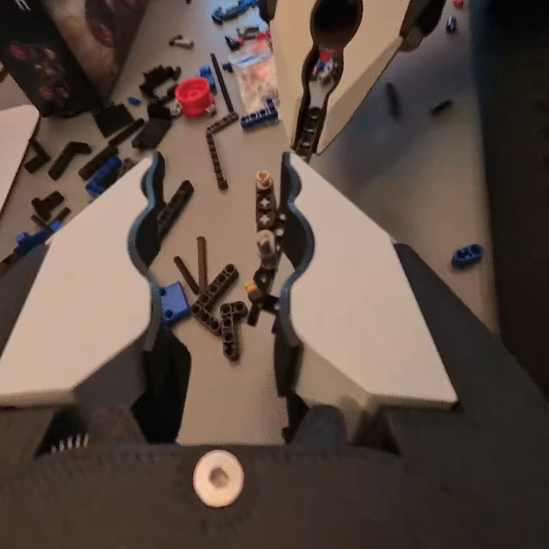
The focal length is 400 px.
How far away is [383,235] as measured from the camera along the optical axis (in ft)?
0.325

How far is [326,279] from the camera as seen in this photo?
0.284ft

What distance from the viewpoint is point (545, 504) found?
62 millimetres

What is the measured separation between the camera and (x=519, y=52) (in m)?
0.271

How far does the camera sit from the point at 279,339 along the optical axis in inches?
3.26

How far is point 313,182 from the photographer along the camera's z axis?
0.114 meters

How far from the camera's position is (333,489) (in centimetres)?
5.5

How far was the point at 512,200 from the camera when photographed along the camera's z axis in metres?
0.232

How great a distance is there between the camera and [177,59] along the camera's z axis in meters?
0.369
